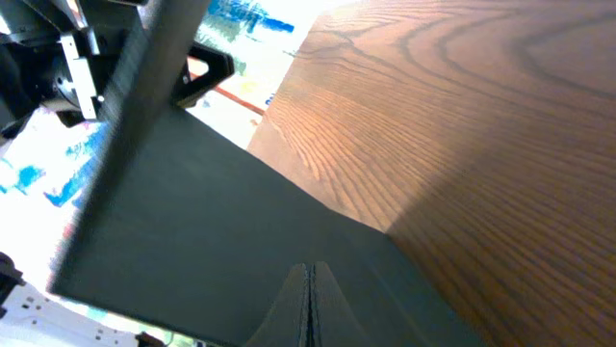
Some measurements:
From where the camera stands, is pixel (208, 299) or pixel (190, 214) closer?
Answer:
pixel (208, 299)
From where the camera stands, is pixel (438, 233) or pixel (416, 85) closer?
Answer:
pixel (438, 233)
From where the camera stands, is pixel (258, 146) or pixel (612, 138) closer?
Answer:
pixel (612, 138)
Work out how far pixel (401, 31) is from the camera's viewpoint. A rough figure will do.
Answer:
48 cm
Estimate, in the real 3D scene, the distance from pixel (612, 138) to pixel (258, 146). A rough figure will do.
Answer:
76 cm
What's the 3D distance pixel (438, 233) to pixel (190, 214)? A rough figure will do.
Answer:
23 cm
